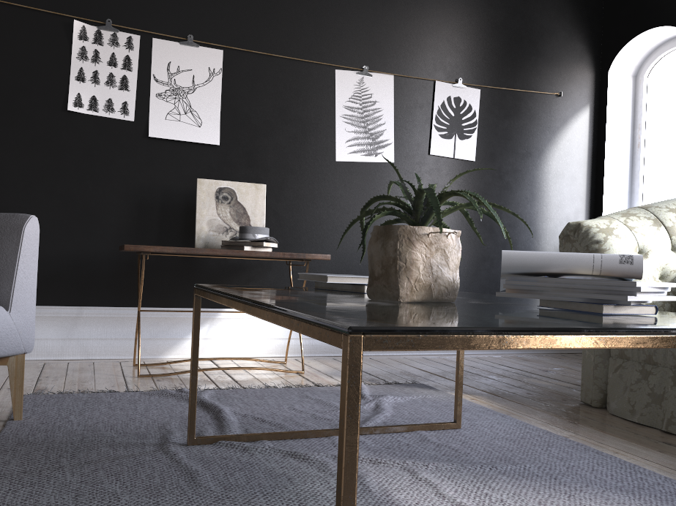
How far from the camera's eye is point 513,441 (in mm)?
2465

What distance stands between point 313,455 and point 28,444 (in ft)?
3.15

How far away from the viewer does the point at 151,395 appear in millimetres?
3023

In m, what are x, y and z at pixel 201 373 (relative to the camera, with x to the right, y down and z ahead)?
(-0.78, 0.69, 3.74)

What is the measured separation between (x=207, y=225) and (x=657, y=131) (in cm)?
381

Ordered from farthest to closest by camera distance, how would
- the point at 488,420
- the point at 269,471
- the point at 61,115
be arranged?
the point at 61,115 > the point at 488,420 > the point at 269,471

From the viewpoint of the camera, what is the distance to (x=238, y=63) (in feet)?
14.6

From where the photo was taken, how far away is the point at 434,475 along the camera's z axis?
6.61 ft

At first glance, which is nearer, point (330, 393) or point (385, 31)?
point (330, 393)

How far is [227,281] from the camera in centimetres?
441

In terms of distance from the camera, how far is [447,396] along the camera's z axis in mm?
3289

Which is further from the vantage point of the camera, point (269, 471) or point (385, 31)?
point (385, 31)

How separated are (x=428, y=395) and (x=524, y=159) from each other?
2.71 meters

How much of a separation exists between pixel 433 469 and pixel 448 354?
294cm

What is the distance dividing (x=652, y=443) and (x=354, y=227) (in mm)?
2641

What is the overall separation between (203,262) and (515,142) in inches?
105

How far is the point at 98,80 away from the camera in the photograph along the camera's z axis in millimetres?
4115

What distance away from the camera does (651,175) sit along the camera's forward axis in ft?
17.7

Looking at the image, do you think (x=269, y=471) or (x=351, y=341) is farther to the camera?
(x=269, y=471)

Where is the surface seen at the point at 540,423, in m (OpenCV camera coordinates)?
(0.88, 0.74, 2.81)

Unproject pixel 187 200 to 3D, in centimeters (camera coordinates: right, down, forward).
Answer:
(-100, -35, 431)

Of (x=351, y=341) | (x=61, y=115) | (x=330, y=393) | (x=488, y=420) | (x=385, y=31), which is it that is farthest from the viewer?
(x=385, y=31)

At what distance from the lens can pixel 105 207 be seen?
4.13 metres
